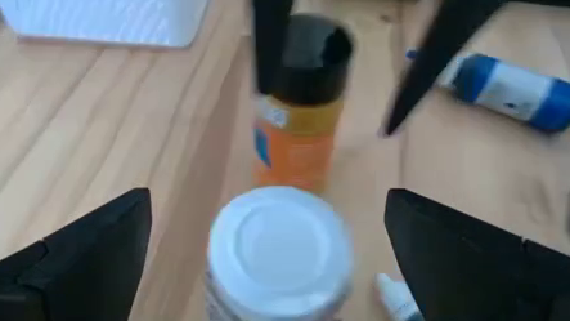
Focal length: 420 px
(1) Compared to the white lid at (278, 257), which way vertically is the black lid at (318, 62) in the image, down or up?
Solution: Up
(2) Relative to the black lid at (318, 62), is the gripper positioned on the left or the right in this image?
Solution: Left
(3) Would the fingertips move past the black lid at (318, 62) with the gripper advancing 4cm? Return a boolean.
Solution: False
